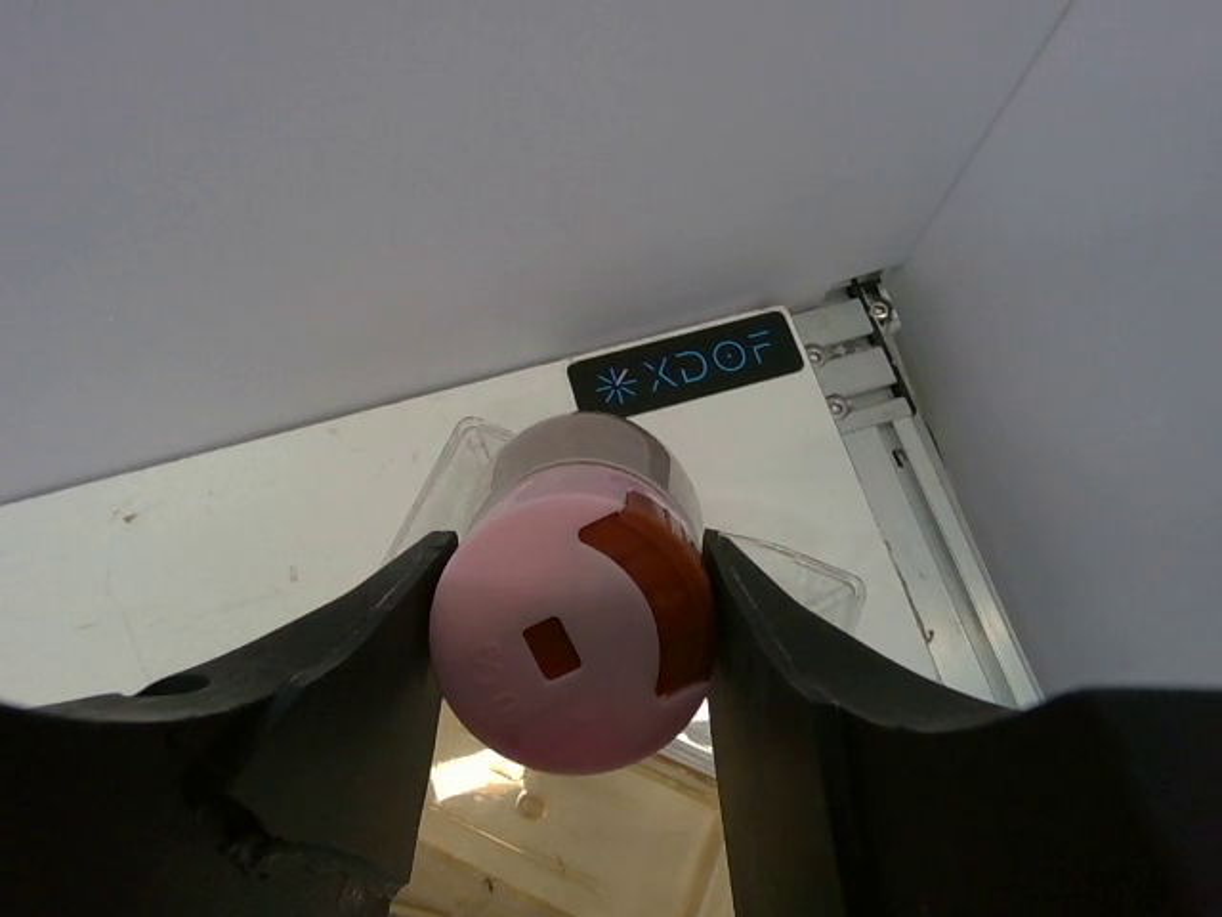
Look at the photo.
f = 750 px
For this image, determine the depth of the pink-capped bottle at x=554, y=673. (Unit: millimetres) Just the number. 114
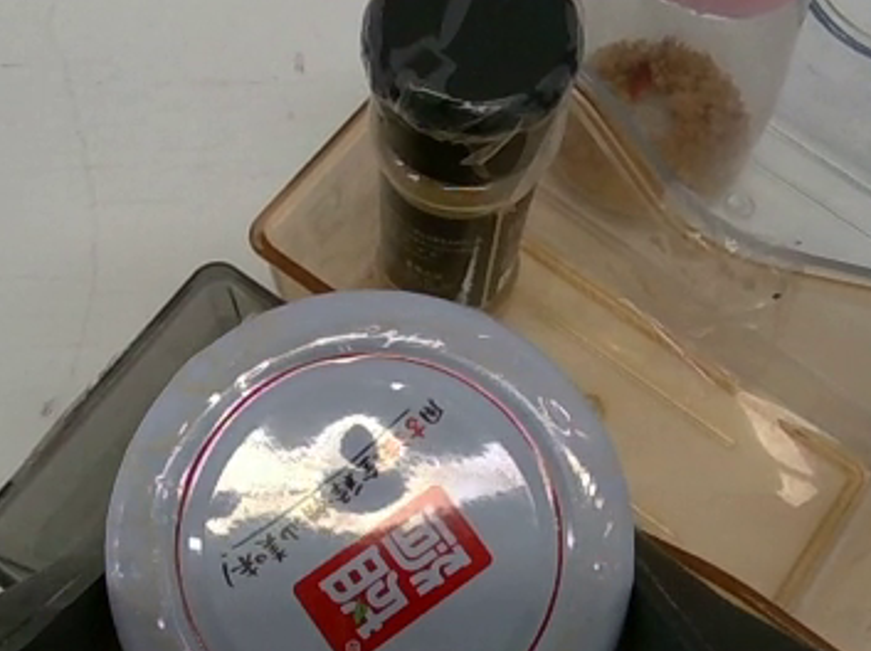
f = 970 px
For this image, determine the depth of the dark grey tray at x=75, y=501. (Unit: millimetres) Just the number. 204
